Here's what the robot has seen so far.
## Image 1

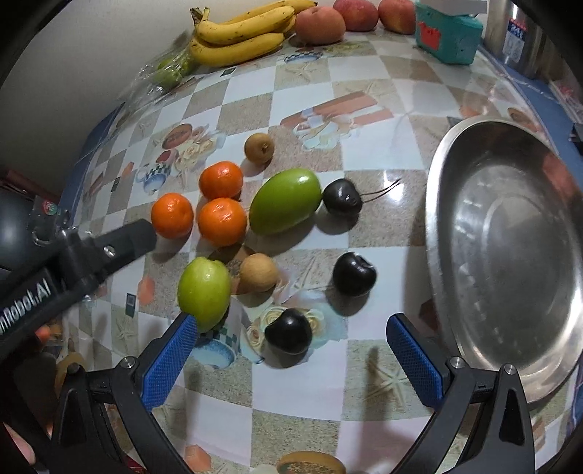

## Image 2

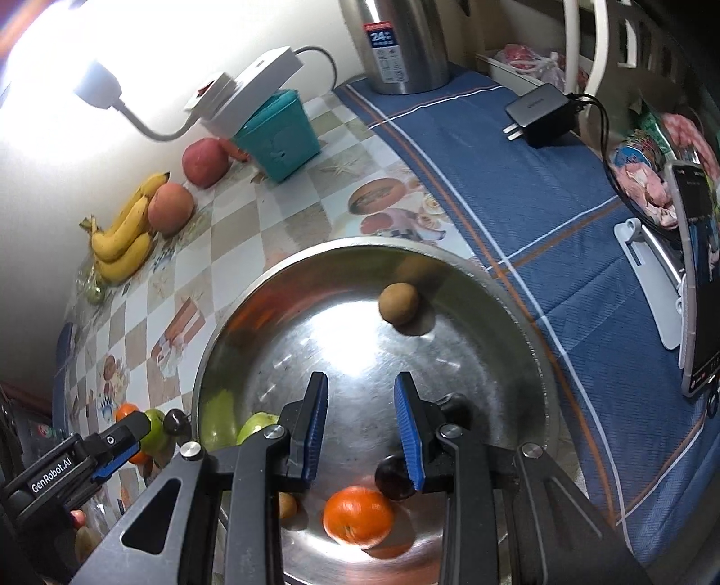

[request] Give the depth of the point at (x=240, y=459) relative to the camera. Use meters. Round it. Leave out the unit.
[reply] 0.06
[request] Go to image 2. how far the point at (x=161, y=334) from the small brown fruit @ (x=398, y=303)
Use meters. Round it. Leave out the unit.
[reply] 0.27
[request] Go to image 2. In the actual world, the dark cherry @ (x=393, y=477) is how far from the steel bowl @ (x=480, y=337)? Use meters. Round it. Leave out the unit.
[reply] 0.10
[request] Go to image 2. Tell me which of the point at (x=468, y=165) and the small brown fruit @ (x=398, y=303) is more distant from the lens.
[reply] point at (x=468, y=165)
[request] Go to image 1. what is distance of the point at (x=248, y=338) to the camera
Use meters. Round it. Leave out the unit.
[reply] 0.15
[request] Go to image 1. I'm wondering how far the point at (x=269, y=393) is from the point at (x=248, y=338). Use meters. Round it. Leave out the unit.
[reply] 0.04
